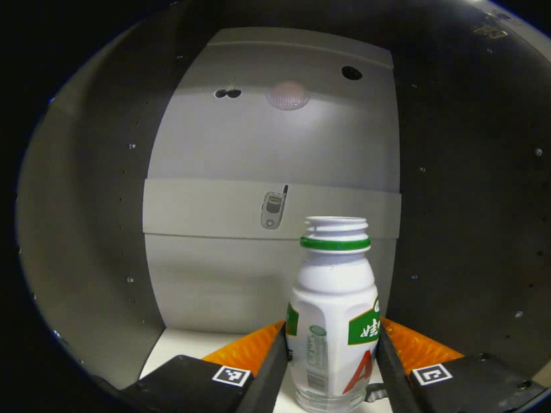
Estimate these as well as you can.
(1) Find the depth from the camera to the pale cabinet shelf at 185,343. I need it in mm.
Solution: 222
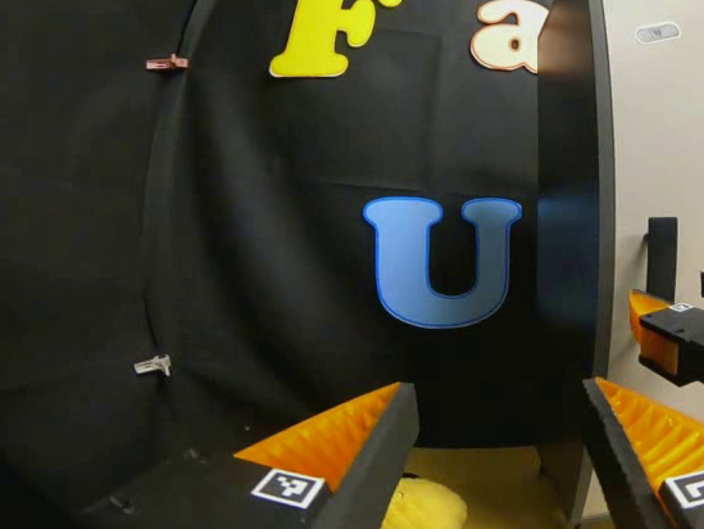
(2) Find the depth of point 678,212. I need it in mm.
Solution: 301
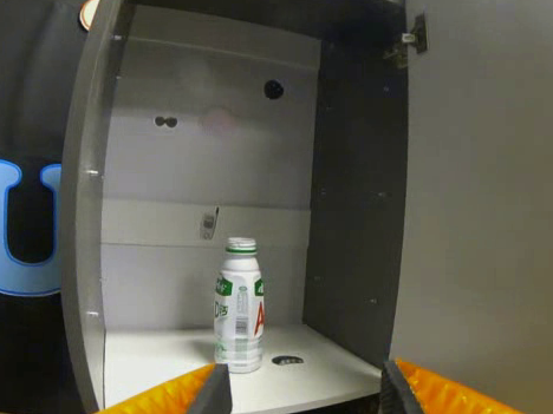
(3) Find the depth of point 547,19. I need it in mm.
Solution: 228
